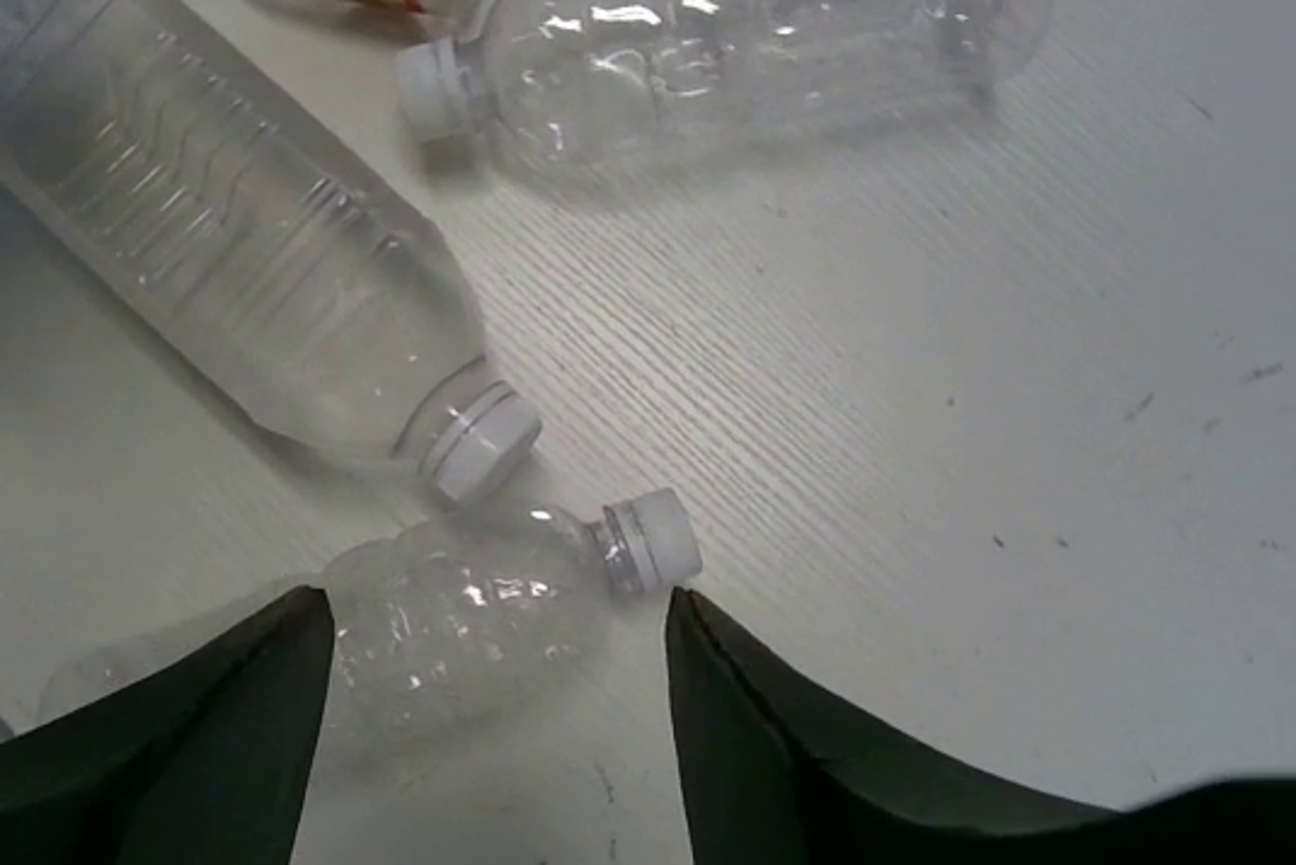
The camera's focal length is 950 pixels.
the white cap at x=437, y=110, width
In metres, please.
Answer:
Best guess: 0.022m.
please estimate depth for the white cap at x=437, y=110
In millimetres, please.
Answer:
Looks like 317mm.
